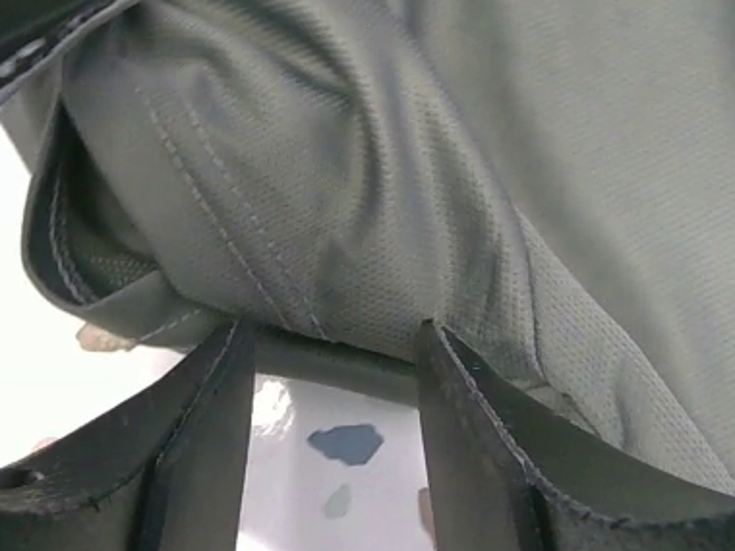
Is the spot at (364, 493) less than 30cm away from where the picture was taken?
yes

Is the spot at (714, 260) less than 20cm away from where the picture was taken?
yes

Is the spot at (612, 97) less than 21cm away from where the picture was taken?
yes

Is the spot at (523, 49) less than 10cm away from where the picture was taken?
no

